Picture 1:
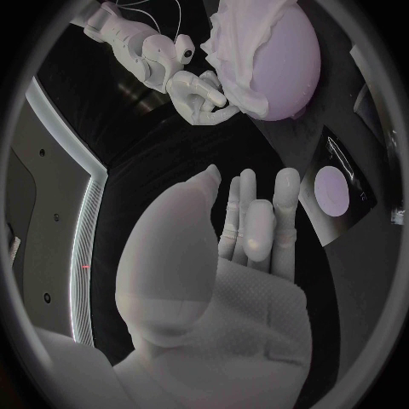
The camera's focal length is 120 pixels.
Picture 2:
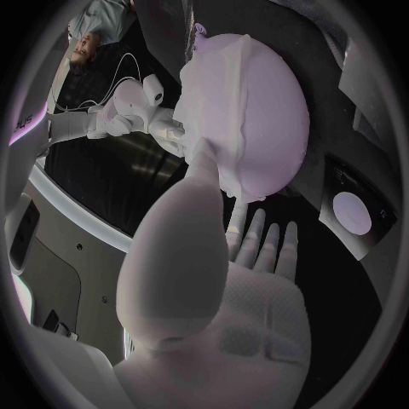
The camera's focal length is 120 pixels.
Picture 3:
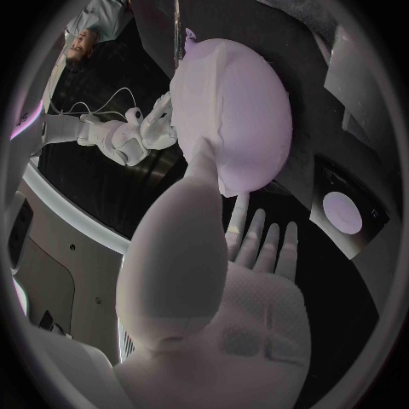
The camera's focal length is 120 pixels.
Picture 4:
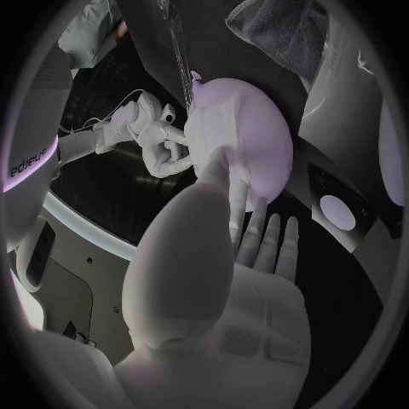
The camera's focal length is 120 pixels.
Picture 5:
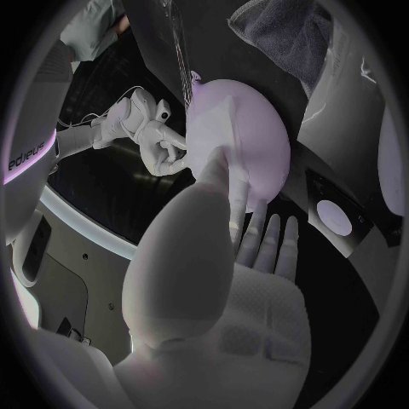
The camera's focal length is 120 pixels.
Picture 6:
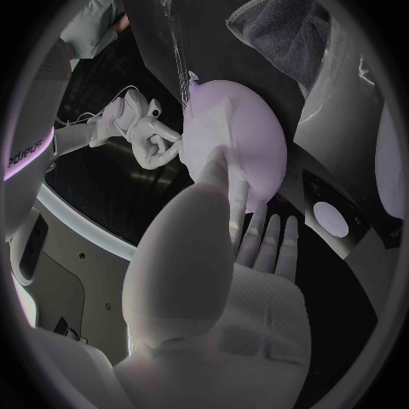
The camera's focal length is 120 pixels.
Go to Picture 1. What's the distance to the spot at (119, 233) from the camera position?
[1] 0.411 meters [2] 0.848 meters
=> [2]
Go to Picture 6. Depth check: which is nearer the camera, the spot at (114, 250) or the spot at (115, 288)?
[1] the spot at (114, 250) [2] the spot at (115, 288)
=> [2]
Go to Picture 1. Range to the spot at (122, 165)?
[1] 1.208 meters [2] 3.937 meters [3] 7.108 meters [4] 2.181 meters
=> [1]
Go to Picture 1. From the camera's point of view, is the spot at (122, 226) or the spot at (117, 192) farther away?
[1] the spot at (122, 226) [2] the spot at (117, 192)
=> [2]
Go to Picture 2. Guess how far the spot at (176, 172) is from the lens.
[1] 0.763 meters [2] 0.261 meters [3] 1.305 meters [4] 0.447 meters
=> [3]
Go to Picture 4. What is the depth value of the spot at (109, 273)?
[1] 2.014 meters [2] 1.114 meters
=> [2]
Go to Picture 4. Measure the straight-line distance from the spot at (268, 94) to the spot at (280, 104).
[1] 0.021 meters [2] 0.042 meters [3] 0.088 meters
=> [1]
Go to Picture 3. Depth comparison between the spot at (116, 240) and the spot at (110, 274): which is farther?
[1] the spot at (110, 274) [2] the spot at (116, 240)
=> [2]
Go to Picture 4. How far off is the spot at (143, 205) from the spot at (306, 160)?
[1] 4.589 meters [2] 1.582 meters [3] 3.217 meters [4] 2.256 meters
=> [2]
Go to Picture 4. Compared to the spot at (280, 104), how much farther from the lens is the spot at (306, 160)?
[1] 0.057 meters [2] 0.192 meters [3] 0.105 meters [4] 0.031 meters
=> [4]
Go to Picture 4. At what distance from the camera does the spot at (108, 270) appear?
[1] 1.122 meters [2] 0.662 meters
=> [1]
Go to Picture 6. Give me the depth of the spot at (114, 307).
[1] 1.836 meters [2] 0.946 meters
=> [2]
